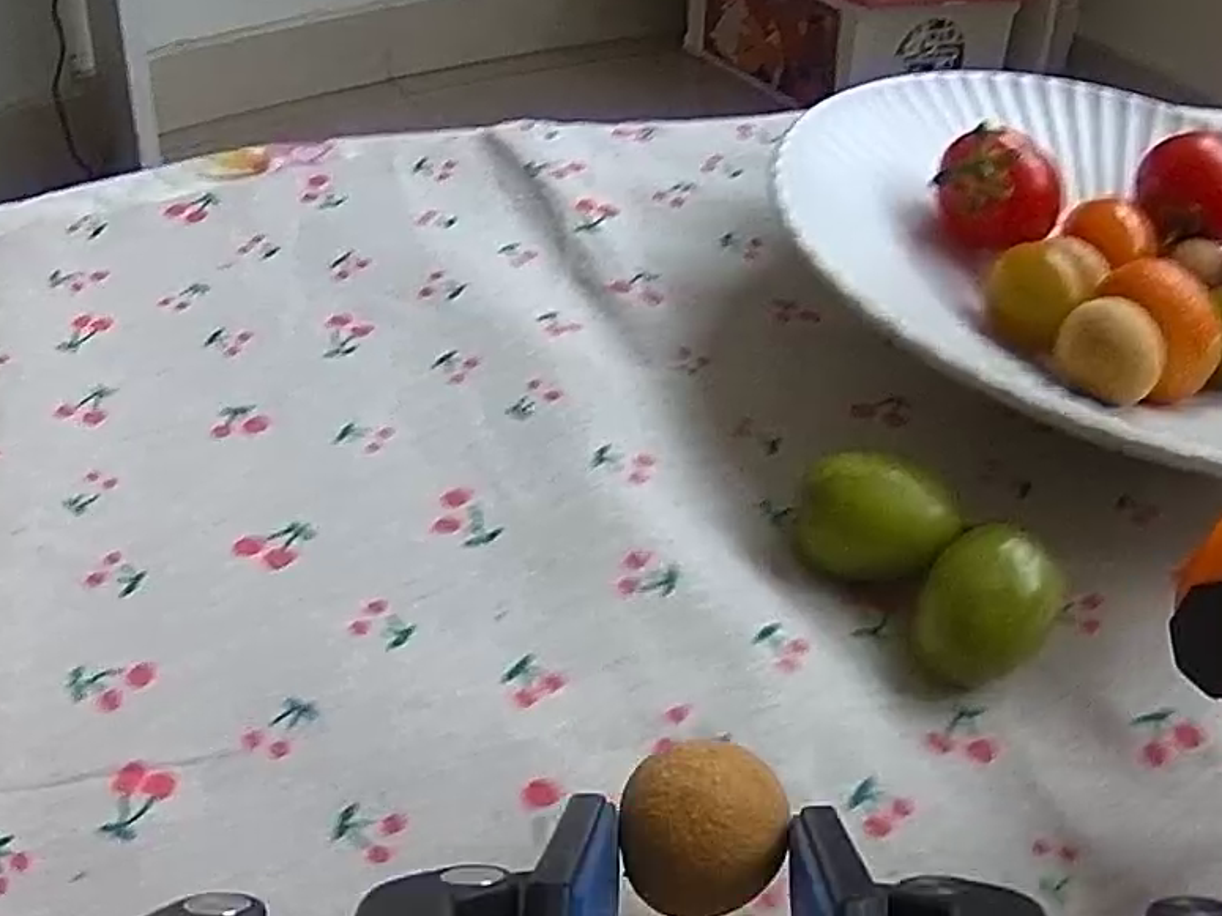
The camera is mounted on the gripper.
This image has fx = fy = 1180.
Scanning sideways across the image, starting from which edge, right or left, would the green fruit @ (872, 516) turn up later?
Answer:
Left
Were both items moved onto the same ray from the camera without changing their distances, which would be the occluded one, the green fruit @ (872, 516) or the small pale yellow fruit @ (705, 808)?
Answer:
The green fruit
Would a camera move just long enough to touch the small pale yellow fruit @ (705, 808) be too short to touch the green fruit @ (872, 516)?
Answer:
Yes
